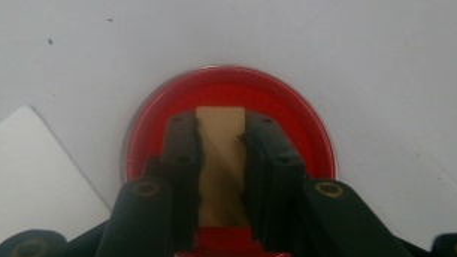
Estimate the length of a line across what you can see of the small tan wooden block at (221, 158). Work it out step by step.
Real size ≈ 3.4 cm
Edges: (220, 107), (223, 225)
Size in pixels = √((223 - 220)² + (225 - 107)²) = 118 px
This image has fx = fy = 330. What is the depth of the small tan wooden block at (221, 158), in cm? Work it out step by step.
Depth = focal length · real size / size in pixels = 330 · 3.4 / 118 = 9.5 cm
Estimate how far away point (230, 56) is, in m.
0.15
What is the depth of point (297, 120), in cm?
12.4
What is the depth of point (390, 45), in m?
0.15
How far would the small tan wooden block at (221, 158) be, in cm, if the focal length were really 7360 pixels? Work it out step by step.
Depth = focal length · real size / size in pixels = 7360 · 3.4 / 118 = 212.1 cm
